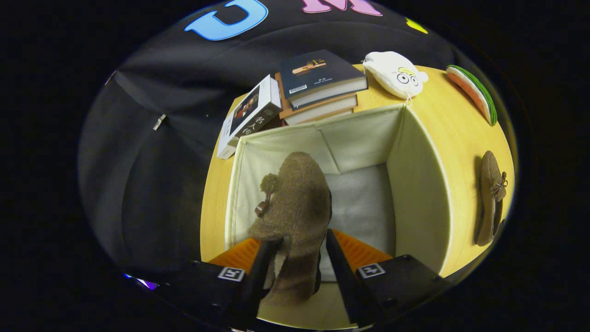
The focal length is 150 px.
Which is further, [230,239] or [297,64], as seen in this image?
[297,64]

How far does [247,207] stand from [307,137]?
114mm

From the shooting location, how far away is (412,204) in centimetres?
13.4

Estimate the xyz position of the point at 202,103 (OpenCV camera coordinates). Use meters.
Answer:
(-0.502, -0.406, 0.586)

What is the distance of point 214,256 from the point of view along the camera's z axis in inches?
13.39

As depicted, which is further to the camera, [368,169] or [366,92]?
[366,92]

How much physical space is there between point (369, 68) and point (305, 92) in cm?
20.3

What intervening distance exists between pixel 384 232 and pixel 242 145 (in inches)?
10.67

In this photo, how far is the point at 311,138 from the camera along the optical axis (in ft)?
0.554

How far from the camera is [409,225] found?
0.141 metres

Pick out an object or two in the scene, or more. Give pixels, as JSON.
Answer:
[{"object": "brown shoe", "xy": [295, 198]}]

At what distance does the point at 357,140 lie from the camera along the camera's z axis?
6.78 inches

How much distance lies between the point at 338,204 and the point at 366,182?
0.226 ft

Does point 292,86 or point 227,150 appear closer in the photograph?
point 292,86

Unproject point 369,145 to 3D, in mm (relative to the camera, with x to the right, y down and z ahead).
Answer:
(93, -40, 182)

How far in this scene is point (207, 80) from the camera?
47.5 cm

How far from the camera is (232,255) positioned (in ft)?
0.281

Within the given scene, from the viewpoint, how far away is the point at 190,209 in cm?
61.8
